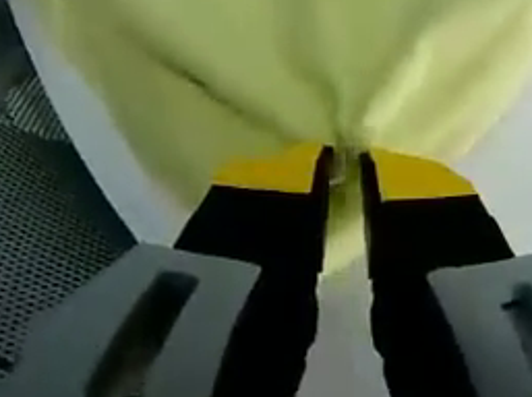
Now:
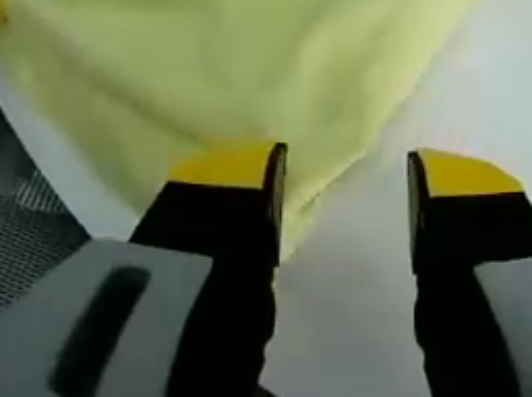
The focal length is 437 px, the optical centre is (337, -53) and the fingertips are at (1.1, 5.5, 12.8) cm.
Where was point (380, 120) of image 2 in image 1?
[466, 146]
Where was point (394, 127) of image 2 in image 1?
[473, 149]
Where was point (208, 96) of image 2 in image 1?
[273, 77]
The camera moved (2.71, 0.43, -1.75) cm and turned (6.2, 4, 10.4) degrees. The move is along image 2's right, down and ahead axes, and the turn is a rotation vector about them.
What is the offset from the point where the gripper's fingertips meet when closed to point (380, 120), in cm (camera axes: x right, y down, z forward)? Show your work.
Match in image 1: (466, 146)
Lens distortion: too large to triangulate
Estimated depth ≈ 14.0 cm
Right of the camera ≈ 1.5 cm
Down from the camera ≈ 5.9 cm
Offset = (right, down, depth) - fingertips = (1.5, 5.9, 14.0) - (1.1, 5.5, 12.8) = (0.4, 0.4, 1.2) cm
Between the fingers? maybe
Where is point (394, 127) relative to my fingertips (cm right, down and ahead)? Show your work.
Match in image 1: (473, 149)
Lens distortion: too large to triangulate
Estimated depth ≈ 14.0 cm
Right of the camera ≈ 1.9 cm
Down from the camera ≈ 6.2 cm
Offset = (right, down, depth) - fingertips = (1.9, 6.2, 14.0) - (1.1, 5.5, 12.8) = (0.8, 0.7, 1.2) cm
Between the fingers? maybe
